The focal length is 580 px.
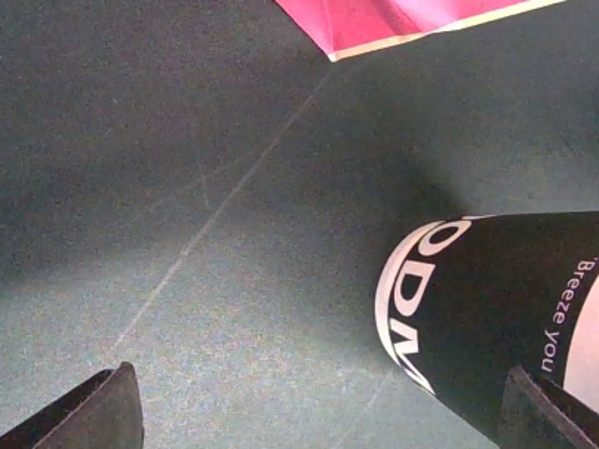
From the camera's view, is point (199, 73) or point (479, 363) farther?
point (199, 73)

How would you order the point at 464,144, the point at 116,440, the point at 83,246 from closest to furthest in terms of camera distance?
the point at 116,440 → the point at 83,246 → the point at 464,144

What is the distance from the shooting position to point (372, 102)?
20.3 centimetres

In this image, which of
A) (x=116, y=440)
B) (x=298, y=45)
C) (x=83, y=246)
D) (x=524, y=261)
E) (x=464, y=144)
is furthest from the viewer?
(x=464, y=144)

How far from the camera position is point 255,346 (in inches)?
7.60

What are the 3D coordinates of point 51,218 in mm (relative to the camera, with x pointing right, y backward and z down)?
(-70, -165, -2)

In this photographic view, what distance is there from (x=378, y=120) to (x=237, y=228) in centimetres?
6.4

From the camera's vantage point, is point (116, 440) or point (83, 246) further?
point (83, 246)

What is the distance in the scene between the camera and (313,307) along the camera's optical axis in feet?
0.656

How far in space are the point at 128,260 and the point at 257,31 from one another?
8.2 centimetres

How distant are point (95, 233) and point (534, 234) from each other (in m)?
0.123

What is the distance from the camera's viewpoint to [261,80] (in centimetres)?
18.6

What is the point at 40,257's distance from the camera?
165 millimetres

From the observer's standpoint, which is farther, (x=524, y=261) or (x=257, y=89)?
(x=257, y=89)

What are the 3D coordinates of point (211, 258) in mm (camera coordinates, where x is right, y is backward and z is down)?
(-28, -184, 11)

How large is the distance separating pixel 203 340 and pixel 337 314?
1.86 inches

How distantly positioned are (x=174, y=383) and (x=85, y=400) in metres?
0.107

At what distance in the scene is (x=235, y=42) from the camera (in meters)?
0.182

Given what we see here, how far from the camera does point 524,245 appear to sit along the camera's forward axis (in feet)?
0.501

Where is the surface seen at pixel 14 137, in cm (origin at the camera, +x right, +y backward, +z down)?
(-7.8, -15.9, -2.4)

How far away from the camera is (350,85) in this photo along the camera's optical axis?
199mm

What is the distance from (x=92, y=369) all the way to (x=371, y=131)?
11.8cm

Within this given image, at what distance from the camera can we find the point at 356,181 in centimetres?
20.3
